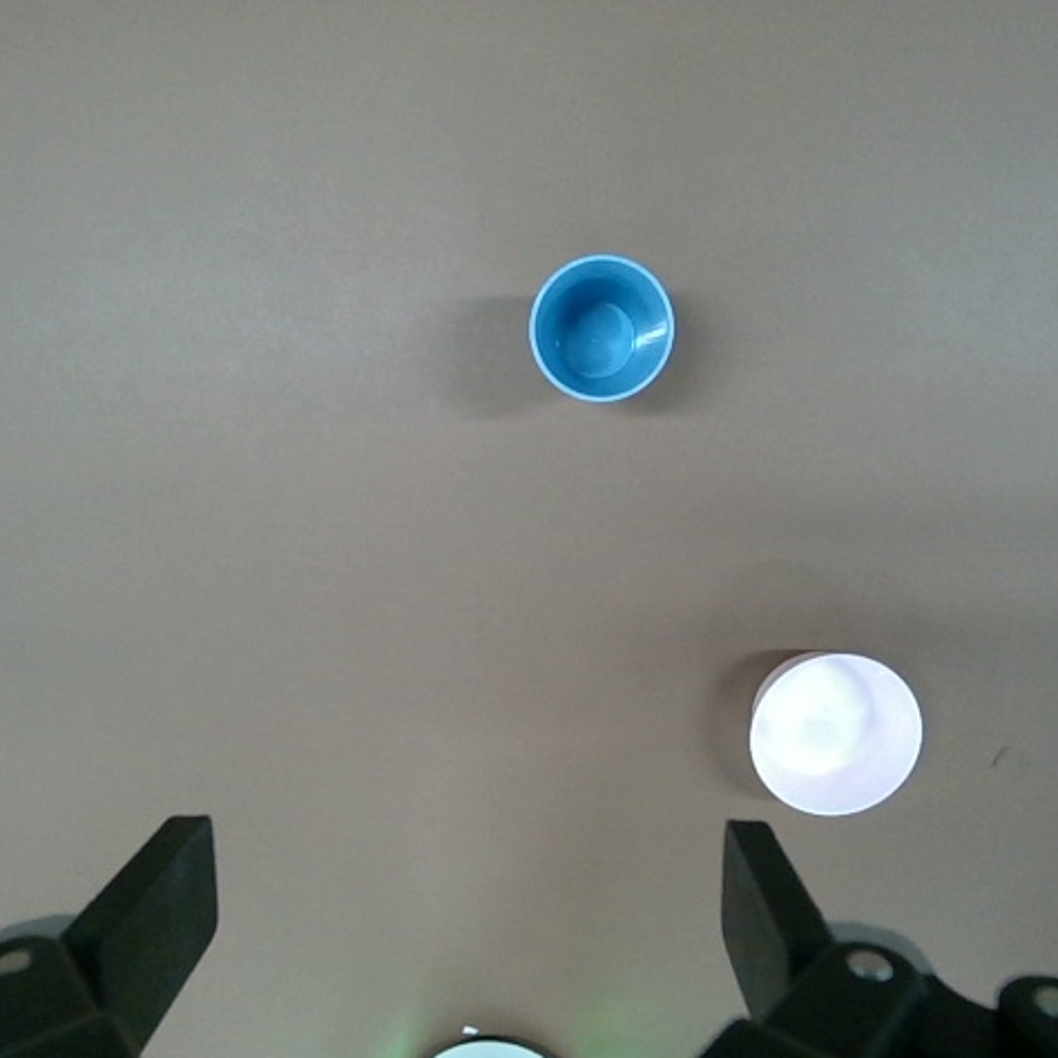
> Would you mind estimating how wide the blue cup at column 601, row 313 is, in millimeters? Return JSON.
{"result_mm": 89}
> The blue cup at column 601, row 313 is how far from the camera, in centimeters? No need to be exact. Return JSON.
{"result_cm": 57}
